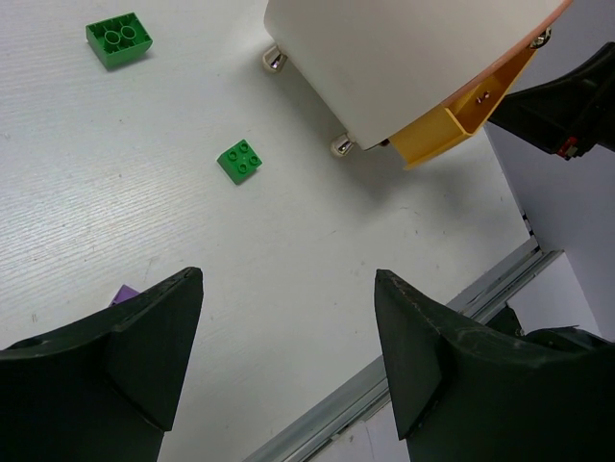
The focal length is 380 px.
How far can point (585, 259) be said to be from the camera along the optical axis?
0.62 m

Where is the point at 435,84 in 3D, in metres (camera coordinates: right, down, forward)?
(0.105, -0.117, 0.292)

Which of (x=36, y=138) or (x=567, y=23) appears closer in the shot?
(x=36, y=138)

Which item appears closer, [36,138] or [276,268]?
[36,138]

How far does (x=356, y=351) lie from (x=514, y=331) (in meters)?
0.28

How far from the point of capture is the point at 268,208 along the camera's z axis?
411mm

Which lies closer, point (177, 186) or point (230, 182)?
point (177, 186)

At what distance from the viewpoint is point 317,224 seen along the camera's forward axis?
1.429 ft

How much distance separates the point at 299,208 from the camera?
0.43 m

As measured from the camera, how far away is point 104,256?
331 mm

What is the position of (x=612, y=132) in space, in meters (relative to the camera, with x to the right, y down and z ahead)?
(0.278, -0.091, 0.332)

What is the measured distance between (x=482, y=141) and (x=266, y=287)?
438mm

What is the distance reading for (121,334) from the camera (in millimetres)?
84

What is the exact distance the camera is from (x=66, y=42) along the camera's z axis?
1.132ft

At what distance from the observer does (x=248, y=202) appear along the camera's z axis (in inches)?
15.80

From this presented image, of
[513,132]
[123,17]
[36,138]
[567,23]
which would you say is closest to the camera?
[36,138]

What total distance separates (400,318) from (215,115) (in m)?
0.35

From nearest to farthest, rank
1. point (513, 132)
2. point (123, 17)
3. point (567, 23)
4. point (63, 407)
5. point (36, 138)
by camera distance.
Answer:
point (63, 407), point (36, 138), point (123, 17), point (513, 132), point (567, 23)

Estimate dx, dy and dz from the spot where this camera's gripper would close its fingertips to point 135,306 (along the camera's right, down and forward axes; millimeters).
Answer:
(-39, 3, -49)

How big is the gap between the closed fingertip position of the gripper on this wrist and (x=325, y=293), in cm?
28.1

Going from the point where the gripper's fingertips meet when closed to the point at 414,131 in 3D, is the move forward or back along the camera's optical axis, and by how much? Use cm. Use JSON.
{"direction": "forward", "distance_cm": 18.3}

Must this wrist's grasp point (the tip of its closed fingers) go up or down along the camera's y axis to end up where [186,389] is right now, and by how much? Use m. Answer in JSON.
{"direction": "down", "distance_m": 0.124}

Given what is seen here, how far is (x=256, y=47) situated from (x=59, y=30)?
197mm

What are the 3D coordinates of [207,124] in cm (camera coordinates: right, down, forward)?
(-9.8, -11.5, 39.4)

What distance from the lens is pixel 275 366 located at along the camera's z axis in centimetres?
38.4

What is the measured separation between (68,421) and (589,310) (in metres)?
0.80

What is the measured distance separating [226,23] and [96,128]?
0.19 metres
